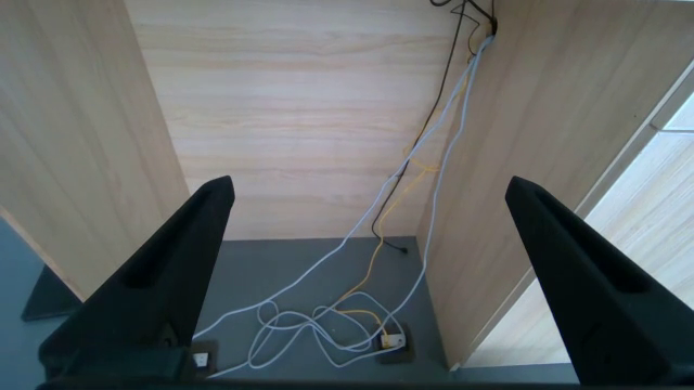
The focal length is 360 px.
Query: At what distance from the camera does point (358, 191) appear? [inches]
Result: 44.7 inches
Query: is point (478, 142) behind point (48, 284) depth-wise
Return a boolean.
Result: False
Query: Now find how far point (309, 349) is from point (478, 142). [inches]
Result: 28.2 inches
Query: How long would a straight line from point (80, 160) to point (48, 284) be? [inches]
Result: 28.7 inches
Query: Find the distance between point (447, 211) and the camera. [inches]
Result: 40.4 inches
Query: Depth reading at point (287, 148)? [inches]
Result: 39.5 inches
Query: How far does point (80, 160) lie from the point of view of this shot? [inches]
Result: 22.9 inches
